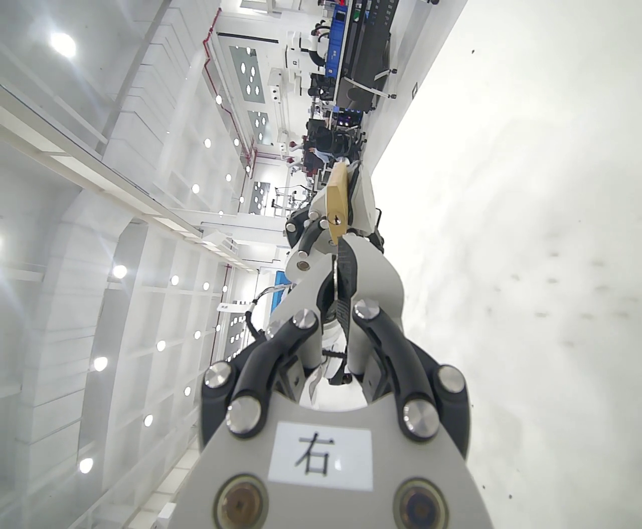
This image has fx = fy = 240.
From the camera, how far is point [450, 206]? Measure in centimeters. Answer: 28.1
how far away is point [252, 278] from the camera in this shot
Measure in centimeters. Answer: 650.0
Checking: how far is point [386, 115] from my camera right now? Measure in centimeters. Answer: 300.0
Checking: how far is point [493, 71] from point [447, 27]? Measure in centimeters. Answer: 209.3
Which is further off, point [447, 27] or point [443, 273]? Answer: point [447, 27]
Looking at this photo, what's the depth of point [493, 71]? Measure in centimeters. Answer: 22.1
